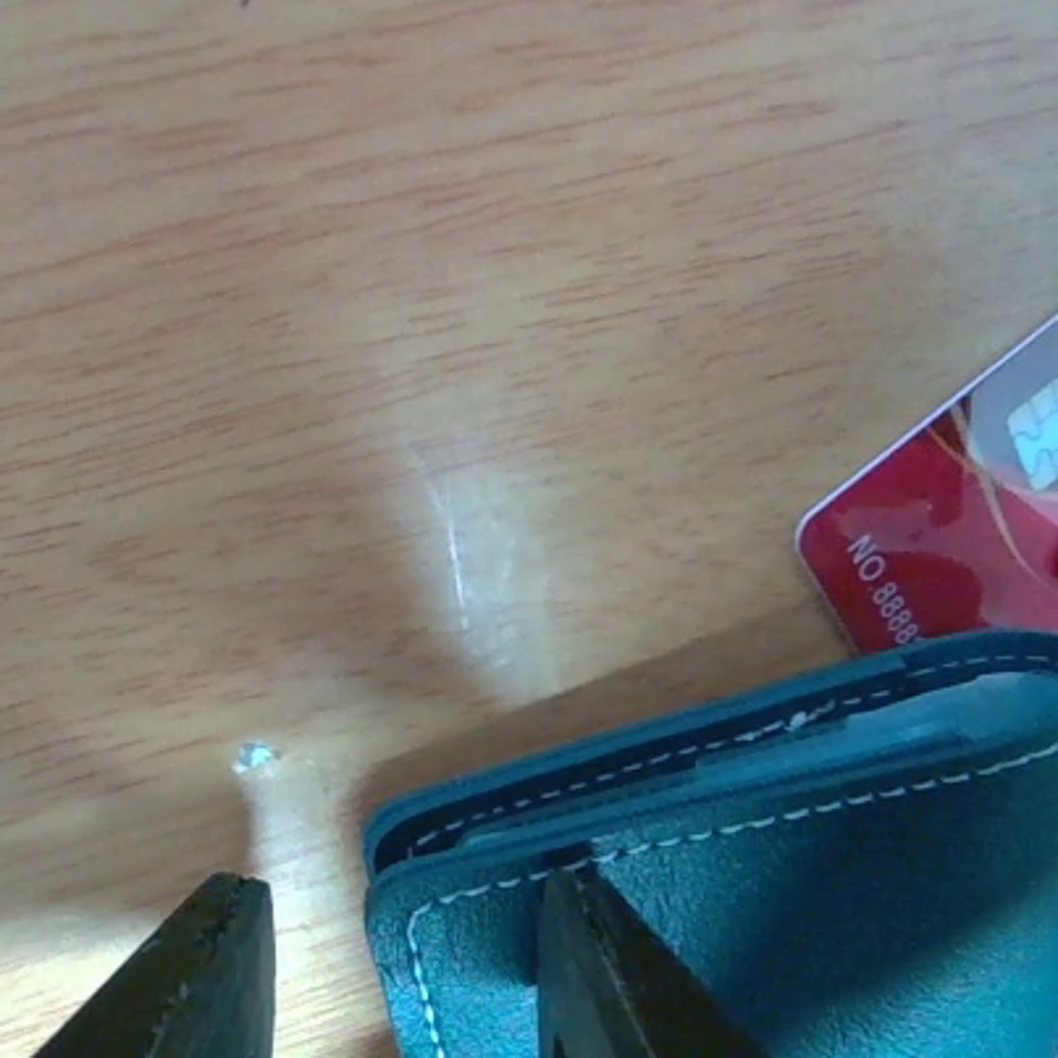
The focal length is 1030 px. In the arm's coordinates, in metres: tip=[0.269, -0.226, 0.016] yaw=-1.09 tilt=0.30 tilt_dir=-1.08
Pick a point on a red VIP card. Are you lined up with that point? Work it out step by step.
Red VIP card: pixel (959, 534)
Going straight down, the gripper lands at: (405, 931)
Gap right in the image ≈ 0.060 m
Gap up in the image ≈ 0.031 m
Image right, in the arm's axes = (cos(yaw), sin(yaw)) = (cos(-1.09), sin(-1.09)) = (0.462, -0.887)
Image up, in the arm's axes = (-sin(yaw), cos(yaw)) = (0.887, 0.462)
Move = gap right × image right + gap up × image up = 0.060 × (0.462, -0.887) + 0.031 × (0.887, 0.462) = (0.055, -0.039) m
Goal = tip + move = (0.269, -0.226) + (0.055, -0.039) = (0.324, -0.265) m
Length of the move = √(0.055² + (-0.039)²) = 0.067 m
Lined up (within 0.02 m)? 0.067 ≥ 0.02, so no
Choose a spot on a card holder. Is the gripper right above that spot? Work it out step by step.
Card holder: pixel (854, 844)
Going straight down, the gripper lands at: (405, 931)
Gap right in the image ≈ 0.042 m
Gap up in the image ≈ 0.007 m
Image right, in the arm's axes = (cos(yaw), sin(yaw)) = (cos(-1.09), sin(-1.09)) = (0.462, -0.887)
Image up, in the arm's axes = (-sin(yaw), cos(yaw)) = (0.887, 0.462)
Move = gap right × image right + gap up × image up = 0.042 × (0.462, -0.887) + 0.007 × (0.887, 0.462) = (0.026, -0.034) m
Goal = tip + move = (0.269, -0.226) + (0.026, -0.034) = (0.295, -0.260) m
Length of the move = √(0.026² + (-0.034)²) = 0.043 m
Lined up (within 0.02 m)? 0.043 ≥ 0.02, so no
